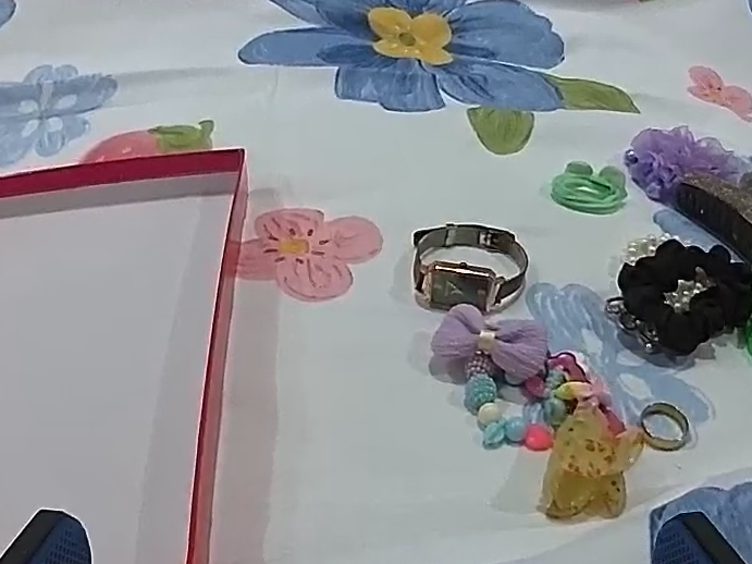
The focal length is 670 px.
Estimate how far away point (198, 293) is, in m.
0.323
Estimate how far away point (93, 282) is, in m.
0.330
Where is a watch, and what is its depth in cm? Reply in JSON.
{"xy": [443, 284], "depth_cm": 32.3}
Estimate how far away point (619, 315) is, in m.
0.325
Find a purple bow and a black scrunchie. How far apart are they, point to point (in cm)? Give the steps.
Purple bow: at (467, 333), depth ≈ 28.5 cm
Black scrunchie: at (727, 304), depth ≈ 31.0 cm
Difference in the image plane ≈ 14.2 cm
Depth difference = 31.0 - 28.5 = 2.5 cm
Straight-line distance = √(difference in the image plane² + depth difference²) = √(14.2² + 2.5²) = 14.4 cm
